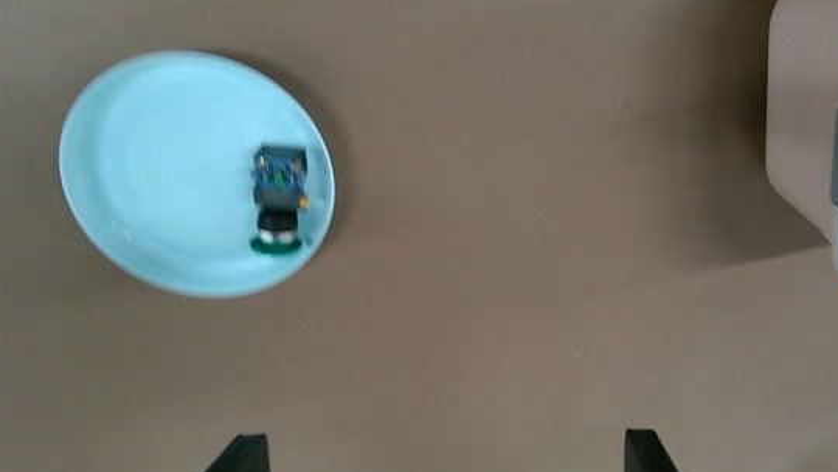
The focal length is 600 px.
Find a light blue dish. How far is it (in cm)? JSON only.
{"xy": [162, 137], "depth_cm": 43.1}
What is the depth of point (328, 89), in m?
0.436
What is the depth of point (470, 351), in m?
0.547
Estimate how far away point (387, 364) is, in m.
0.539
